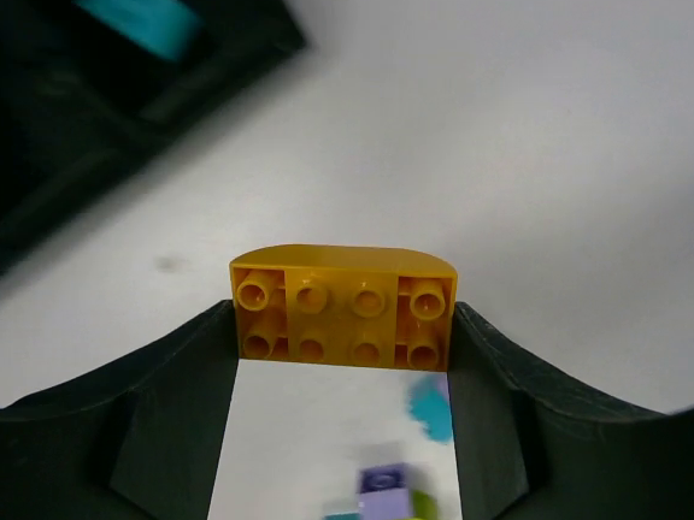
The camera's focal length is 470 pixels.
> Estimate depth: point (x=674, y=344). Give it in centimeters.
28.8 cm
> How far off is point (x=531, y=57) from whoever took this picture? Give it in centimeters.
28.4 cm
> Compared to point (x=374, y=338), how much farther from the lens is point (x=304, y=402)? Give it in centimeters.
18.7 cm
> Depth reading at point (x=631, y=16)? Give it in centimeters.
27.6 cm
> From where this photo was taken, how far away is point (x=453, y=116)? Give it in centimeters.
29.2 cm
